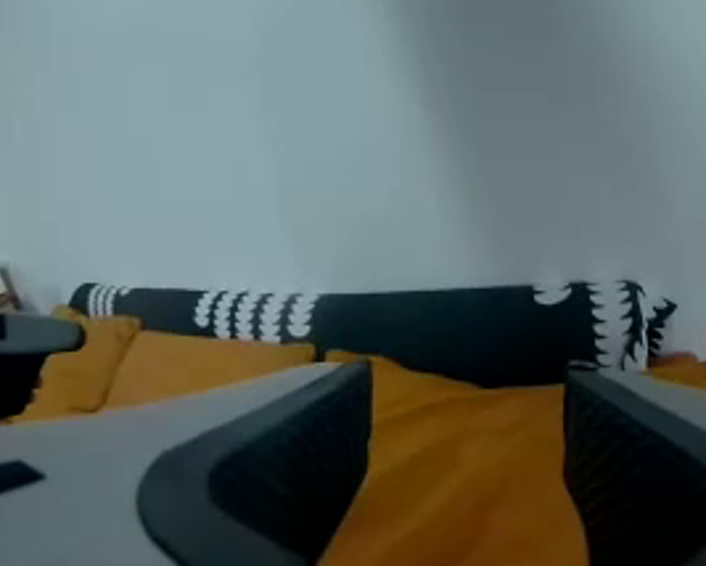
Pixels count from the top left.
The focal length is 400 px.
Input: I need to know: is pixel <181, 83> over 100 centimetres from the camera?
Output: no
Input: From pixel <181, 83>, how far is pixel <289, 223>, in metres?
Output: ~0.307 metres
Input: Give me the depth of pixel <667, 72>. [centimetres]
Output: ~26.5 centimetres
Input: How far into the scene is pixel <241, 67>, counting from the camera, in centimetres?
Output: ~53.5 centimetres
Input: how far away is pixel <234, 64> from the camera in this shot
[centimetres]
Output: ~54.0 centimetres
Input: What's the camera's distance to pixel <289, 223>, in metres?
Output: ~0.629 metres
